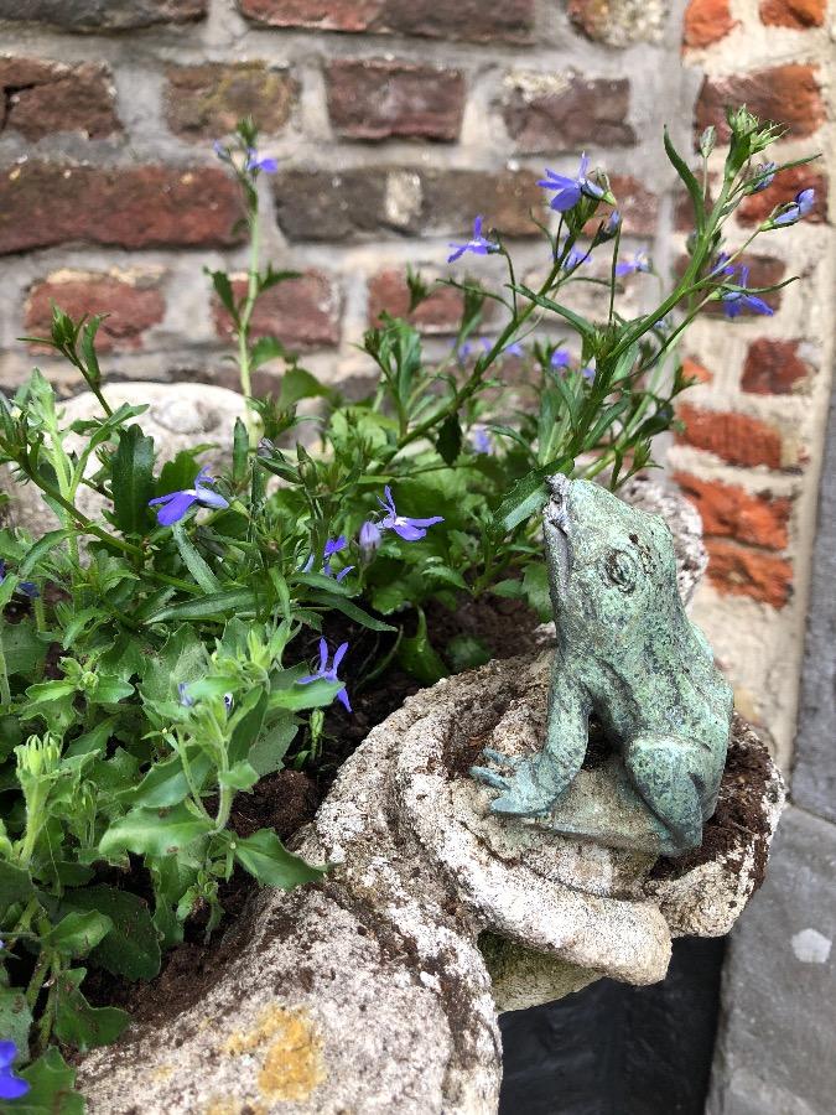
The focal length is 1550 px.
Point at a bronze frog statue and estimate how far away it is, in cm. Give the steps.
Pixel: (621, 669)
Opposite edges: (591, 483), (661, 851)
Size in the image = √((661 − 591)² + (851 − 483)²) = 375 px
True size ≈ 14.2 cm
Depth = focal length × true size / size in the image = 1550 × 14.2 / 375 = 58.7 cm
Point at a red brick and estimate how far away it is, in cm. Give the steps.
Pixel: (403, 201)
Opposite edges: (276, 203), (541, 198)
Size in the image = √((541 − 276)² + (203 − 198)²) = 265 px
True size ≈ 16.5 cm
Depth = focal length × true size / size in the image = 1550 × 16.5 / 265 = 96.5 cm
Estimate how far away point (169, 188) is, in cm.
90.9
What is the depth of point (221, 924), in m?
0.593
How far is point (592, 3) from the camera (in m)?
0.985
